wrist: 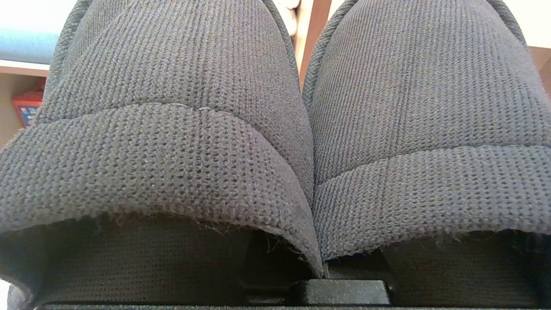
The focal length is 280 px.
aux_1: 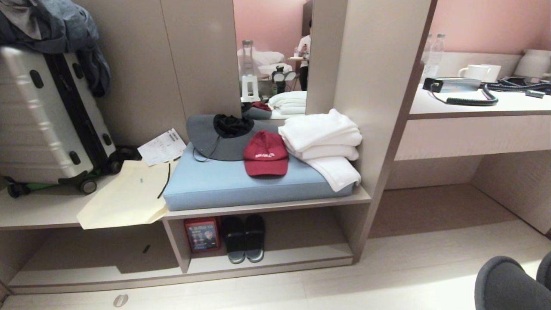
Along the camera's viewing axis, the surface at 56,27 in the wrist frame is 599 millimeters out.
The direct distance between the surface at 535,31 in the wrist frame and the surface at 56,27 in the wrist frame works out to 1064 millimeters.
